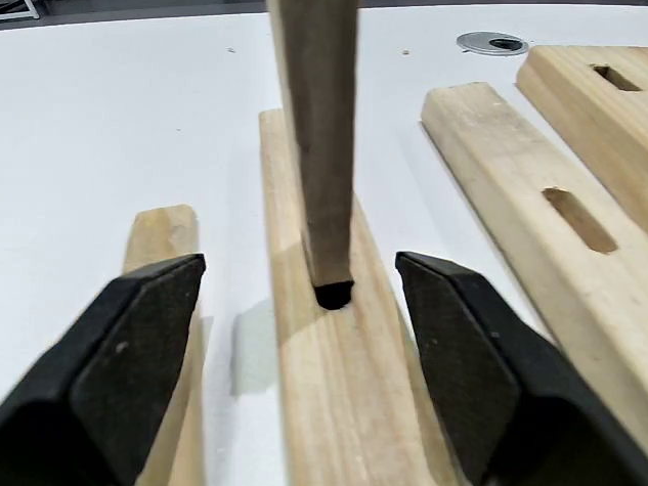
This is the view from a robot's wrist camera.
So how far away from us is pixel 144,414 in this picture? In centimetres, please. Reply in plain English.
Measured from the camera, pixel 144,414 is 6.5 centimetres away.
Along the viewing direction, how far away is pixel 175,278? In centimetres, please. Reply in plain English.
Along the camera's viewing axis, pixel 175,278 is 7.8 centimetres out.
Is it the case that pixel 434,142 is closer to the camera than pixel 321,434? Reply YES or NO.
NO
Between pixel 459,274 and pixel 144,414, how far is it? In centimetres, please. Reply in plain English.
The 3D distance between pixel 144,414 and pixel 459,274 comes to 7.5 centimetres.
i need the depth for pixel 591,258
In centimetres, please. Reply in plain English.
Relative to the camera, pixel 591,258 sits at a depth of 10.5 centimetres.
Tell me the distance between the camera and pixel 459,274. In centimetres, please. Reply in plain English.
The estimated depth of pixel 459,274 from the camera is 7.0 centimetres.
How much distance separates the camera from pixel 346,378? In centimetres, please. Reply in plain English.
The camera depth at pixel 346,378 is 8.5 centimetres.
